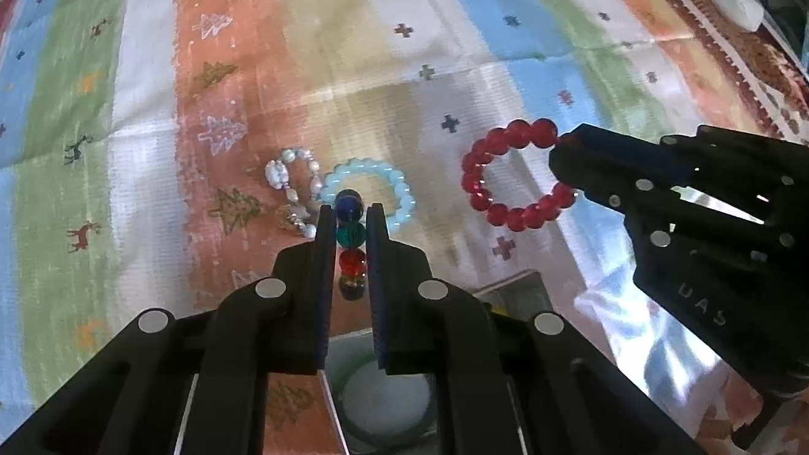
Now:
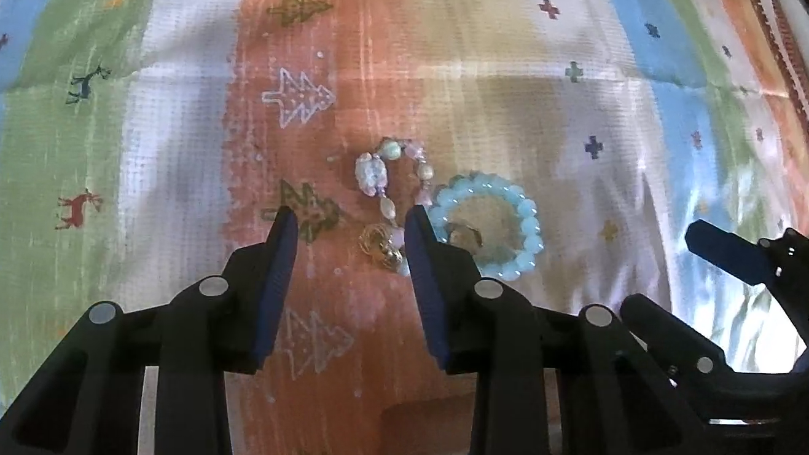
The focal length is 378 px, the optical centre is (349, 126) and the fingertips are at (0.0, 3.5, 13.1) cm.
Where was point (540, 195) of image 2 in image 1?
[407, 166]
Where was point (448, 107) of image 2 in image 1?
[327, 119]
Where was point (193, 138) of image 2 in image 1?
[157, 173]
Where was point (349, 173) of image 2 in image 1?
[262, 177]
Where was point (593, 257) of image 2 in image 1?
[467, 204]
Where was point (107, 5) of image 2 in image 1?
[81, 92]
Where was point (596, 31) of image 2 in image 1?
[449, 36]
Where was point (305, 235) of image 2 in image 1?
[239, 223]
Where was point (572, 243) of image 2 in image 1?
[444, 197]
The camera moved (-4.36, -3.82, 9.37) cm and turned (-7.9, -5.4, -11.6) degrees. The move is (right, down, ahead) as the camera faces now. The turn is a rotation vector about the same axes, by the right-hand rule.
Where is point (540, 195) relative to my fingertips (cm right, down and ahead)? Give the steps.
Match in image 1: (407, 166)
Lens distortion: too large to triangulate
Depth by eye ~ 20.5 cm
Right of the camera ~ 11.6 cm
Down from the camera ~ 4.2 cm
Offset = (right, down, depth) - fingertips = (11.6, 4.2, 20.5) - (0.0, 3.5, 13.1) = (11.6, 0.7, 7.4) cm
If I closed now, would that point be between the fingertips? no
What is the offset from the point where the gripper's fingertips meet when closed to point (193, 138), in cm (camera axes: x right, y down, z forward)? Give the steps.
Match in image 1: (157, 173)
Lens distortion: large, but it mostly cancels out here
Without the rotation = (157, 173) rotated by (7.9, 5.4, 11.6) degrees = (200, 86)
Shift in y = 86 - 138 = -52 px
Pixels from centre = 86 - 126 = -40 px
Depth = (focal length * move down - pixels from centre * move ahead) / shift = (378 * (-3.82) - (-40) * 9.37) / (-52) = (-1443.96 - (-374.8)) / (-52) = -1069.16 / (-52) = 20.6 cm
Right of the camera ~ -9.1 cm
Down from the camera ~ 0.7 cm
Offset = (right, down, depth) - fingertips = (-9.1, 0.7, 20.6) - (0.0, 3.5, 13.1) = (-9.1, -2.8, 7.5) cm
If I closed now, would that point be between the fingertips? no
